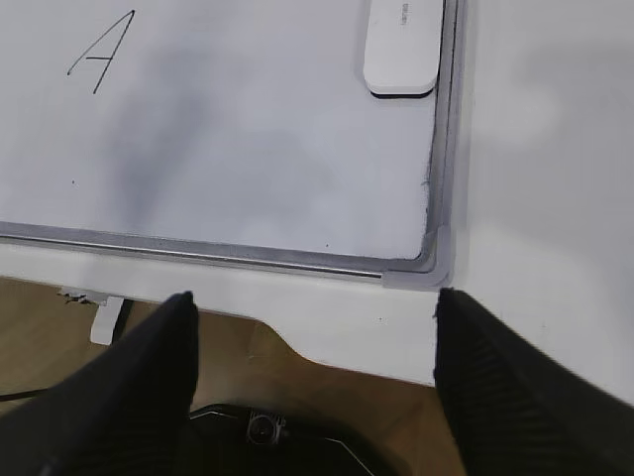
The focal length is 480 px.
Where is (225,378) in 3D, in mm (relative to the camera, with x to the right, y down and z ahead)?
(-206, 347, 1069)

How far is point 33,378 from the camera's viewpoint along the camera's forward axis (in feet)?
4.149

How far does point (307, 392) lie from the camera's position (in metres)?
1.013

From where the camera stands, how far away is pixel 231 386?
1.060 metres

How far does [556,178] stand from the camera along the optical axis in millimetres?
373

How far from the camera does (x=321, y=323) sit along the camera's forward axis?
14.64 inches

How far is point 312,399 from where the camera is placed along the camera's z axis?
1.005 m

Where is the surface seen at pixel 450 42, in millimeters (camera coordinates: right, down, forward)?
(114, -155, 426)

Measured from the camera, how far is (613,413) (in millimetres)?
70

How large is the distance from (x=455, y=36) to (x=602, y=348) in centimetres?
27.8

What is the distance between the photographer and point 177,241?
40.9 centimetres

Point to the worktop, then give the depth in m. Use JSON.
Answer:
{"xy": [535, 149], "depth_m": 0.386}

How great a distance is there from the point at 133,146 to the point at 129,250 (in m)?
0.107

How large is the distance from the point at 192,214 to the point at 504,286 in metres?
0.257

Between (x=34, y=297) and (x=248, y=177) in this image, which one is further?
(x=34, y=297)

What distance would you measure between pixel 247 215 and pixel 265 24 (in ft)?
0.676

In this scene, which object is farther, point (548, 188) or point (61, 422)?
point (548, 188)

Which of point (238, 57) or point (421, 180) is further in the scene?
point (238, 57)
